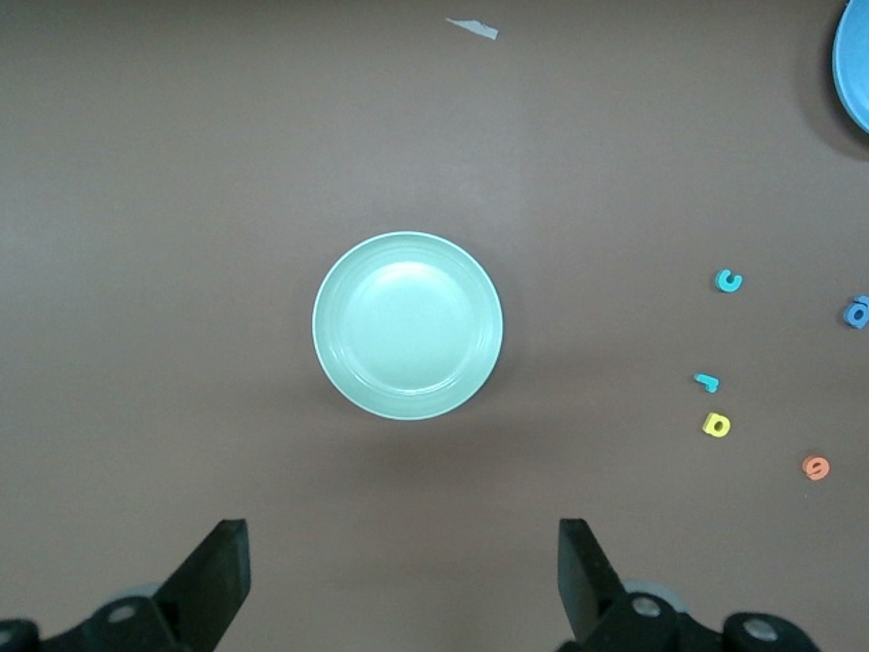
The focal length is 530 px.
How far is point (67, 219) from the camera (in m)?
0.560
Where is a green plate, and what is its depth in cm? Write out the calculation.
Pixel: (409, 322)
Endpoints: (312, 326), (501, 326)
Apparent size = 501 - 312 = 189 px
True size ≈ 19.7 cm
Distance from the camera = focal length * true size / apparent size = 530 * 19.7 / 189 = 55.2 cm
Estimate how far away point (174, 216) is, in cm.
56.0
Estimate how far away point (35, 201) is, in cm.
55.8
